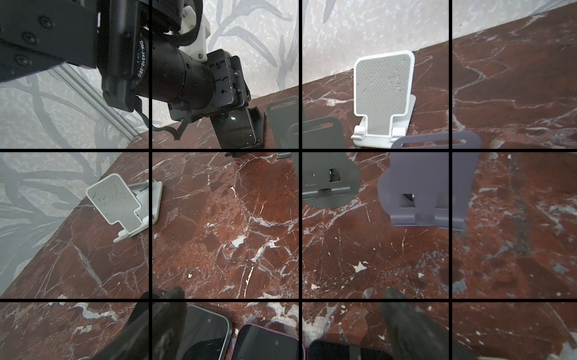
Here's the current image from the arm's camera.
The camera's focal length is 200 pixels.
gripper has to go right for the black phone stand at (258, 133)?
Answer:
no
